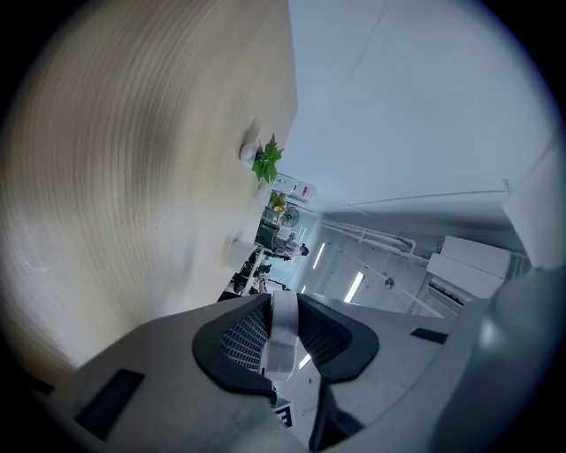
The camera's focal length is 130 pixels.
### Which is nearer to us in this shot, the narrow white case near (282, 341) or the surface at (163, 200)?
the narrow white case near (282, 341)

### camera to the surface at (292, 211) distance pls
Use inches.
206.1 inches

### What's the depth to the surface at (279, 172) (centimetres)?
247.0 centimetres

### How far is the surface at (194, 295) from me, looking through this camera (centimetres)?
31.8 centimetres

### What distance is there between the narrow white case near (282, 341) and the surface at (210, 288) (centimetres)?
46.2 centimetres

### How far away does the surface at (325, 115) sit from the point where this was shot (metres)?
0.701 metres

